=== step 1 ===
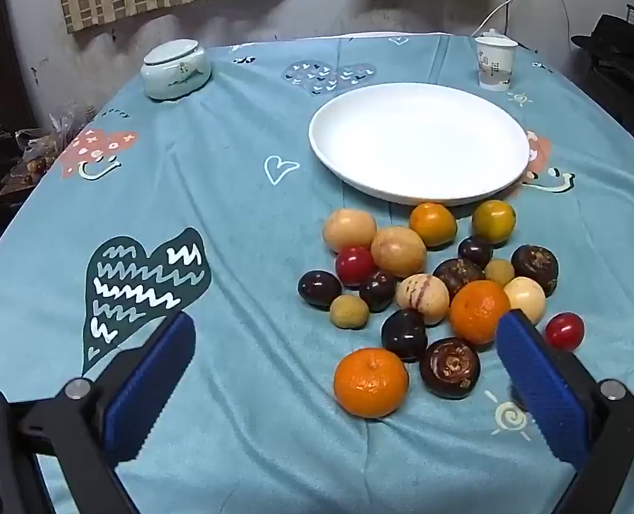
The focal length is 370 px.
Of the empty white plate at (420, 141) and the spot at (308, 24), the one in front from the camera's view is the empty white plate at (420, 141).
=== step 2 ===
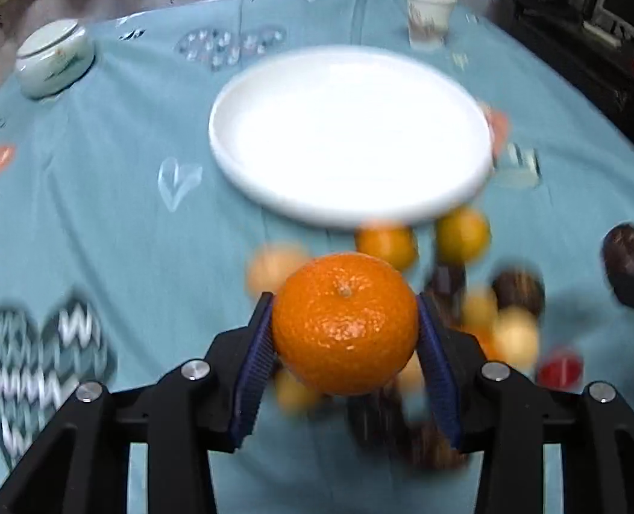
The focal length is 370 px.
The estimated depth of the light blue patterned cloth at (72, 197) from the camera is 11.6 in.
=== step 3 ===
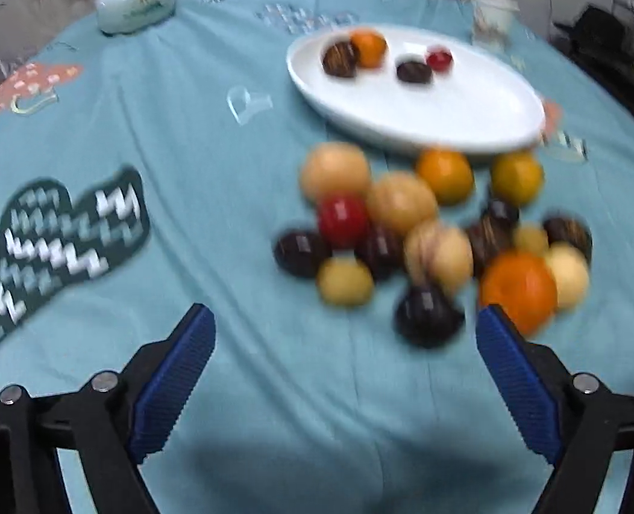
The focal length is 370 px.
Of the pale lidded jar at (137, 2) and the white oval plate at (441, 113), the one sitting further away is the pale lidded jar.
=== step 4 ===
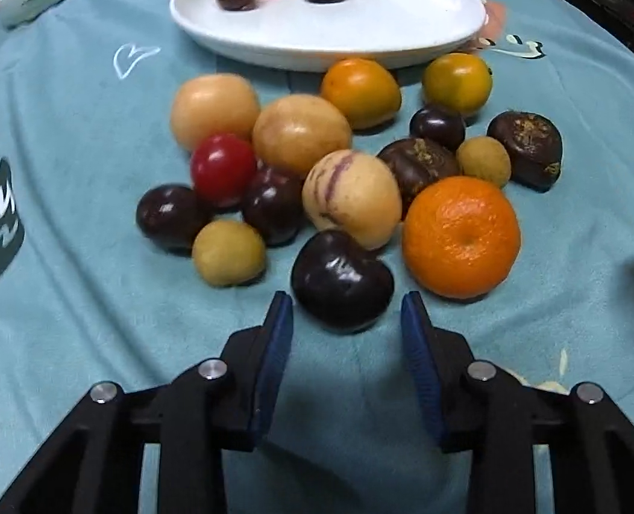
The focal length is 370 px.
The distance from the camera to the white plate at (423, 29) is 9.6 in.
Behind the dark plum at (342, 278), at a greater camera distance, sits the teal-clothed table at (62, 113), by 3.2 in.
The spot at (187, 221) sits 5.4 in from the camera.
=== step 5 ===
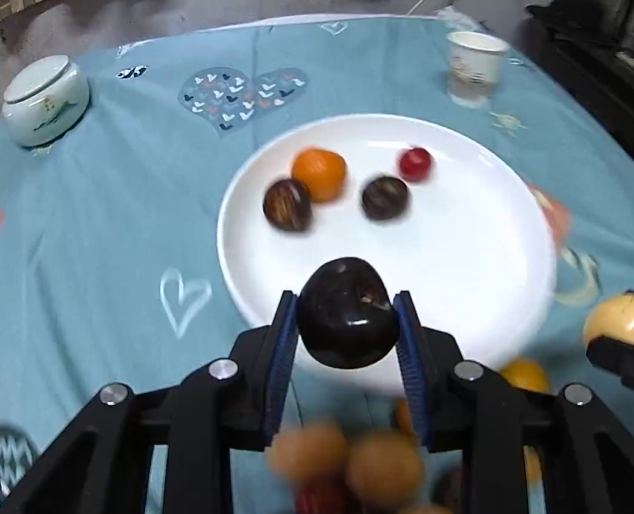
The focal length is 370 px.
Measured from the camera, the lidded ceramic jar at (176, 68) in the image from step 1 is 21.7 in away.
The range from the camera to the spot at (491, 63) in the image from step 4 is 8.6 in.
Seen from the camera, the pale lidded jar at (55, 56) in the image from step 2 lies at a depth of 14.5 in.
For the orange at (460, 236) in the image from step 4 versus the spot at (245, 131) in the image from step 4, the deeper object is the spot at (245, 131) in the image from step 4.
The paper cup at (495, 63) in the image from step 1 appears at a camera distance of 18.7 in.
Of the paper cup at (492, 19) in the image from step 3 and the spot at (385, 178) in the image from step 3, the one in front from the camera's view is the spot at (385, 178) in the image from step 3.
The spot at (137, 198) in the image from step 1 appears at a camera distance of 15.7 in.
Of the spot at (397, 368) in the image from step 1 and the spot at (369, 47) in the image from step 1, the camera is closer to the spot at (397, 368) in the image from step 1.
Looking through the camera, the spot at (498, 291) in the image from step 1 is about 9.1 in away.
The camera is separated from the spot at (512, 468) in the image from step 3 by 5.5 in.
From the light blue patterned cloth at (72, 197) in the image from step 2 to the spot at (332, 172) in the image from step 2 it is 9.7 in.
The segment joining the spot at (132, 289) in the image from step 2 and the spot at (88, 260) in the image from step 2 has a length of 2.1 in.
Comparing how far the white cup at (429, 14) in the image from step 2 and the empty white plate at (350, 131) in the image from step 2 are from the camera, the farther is the white cup.
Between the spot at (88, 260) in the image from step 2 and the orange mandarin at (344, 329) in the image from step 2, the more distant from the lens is the spot at (88, 260) in the image from step 2.
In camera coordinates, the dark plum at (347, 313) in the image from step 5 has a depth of 4.4 in.
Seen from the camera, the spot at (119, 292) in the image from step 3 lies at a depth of 7.5 in.
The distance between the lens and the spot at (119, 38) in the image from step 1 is 42.7 in.
